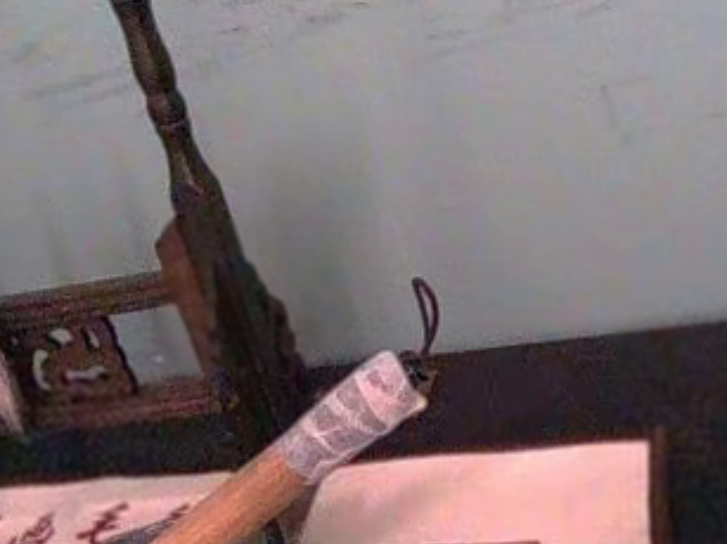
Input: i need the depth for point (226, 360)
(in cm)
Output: 33.1 centimeters
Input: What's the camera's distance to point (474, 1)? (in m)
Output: 0.383 meters
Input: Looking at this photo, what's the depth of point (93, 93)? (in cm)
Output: 44.7 centimeters
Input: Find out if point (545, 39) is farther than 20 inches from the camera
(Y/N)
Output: N
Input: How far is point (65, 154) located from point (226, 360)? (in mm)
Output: 186 millimeters
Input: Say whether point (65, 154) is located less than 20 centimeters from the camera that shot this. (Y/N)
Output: N
